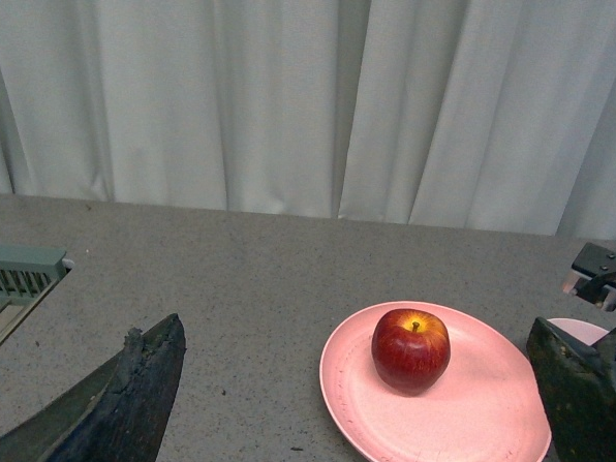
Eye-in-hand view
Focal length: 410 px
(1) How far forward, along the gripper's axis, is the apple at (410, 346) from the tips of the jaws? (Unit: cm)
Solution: 21.6 cm
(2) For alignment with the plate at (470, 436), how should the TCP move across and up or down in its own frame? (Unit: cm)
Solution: Right by 13.7 cm; down by 27.5 cm
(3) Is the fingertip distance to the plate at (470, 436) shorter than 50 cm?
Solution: Yes
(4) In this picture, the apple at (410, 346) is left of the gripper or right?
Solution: Right
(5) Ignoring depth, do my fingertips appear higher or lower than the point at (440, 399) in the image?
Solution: Higher
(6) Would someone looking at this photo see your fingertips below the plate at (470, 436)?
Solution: No
